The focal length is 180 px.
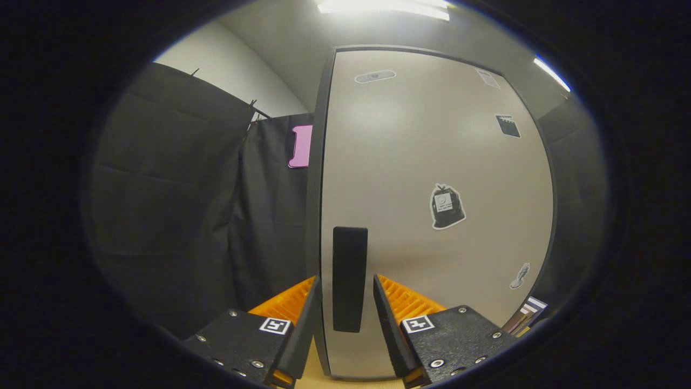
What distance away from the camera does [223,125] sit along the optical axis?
0.813 metres

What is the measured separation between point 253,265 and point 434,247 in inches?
37.74

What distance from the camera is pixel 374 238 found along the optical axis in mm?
161

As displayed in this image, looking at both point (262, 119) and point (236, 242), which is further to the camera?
point (262, 119)

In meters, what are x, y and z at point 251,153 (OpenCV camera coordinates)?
(-0.648, -0.368, 1.006)

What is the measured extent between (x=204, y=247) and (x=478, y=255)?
1.046 meters

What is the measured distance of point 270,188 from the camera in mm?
937

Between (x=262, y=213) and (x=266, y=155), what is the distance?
0.432 m

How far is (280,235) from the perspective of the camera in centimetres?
85.4

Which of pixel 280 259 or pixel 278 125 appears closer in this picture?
pixel 280 259

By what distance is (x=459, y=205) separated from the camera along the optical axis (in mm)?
154

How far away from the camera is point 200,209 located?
67.0cm

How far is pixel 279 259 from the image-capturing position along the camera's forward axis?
823mm

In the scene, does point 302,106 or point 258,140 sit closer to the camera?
point 258,140

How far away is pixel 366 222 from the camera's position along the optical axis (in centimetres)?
16.5

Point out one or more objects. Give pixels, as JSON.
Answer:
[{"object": "bright light", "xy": [386, 6]}, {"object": "cabinet door", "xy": [432, 162]}, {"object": "small dark square", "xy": [508, 126]}]

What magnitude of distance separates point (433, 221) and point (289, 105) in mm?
2722

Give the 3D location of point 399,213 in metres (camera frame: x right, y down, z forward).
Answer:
(0.047, 0.013, 0.162)
